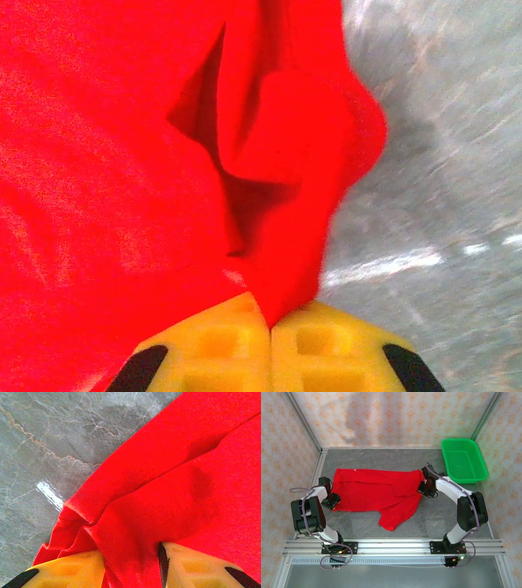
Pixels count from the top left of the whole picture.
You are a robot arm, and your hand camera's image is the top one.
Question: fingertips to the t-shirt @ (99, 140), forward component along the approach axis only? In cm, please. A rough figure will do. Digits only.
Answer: 7

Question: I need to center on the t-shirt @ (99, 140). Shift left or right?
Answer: left

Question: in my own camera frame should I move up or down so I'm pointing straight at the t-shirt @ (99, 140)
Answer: up

